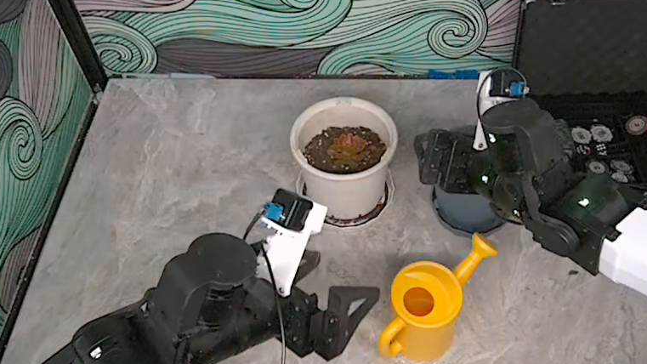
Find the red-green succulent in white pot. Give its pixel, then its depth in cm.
(337, 149), 97.9 cm
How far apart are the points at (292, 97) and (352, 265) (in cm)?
38.1
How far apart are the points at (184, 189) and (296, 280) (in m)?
0.52
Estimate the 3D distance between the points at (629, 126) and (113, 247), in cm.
92.2
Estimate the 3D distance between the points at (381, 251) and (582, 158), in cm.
39.5
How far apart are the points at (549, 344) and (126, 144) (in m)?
0.80
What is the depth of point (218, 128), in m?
1.15
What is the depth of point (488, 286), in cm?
95.4
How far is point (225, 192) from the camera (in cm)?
106.1
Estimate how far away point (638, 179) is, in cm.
106.1
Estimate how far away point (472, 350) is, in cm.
89.0
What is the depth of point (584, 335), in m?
0.90
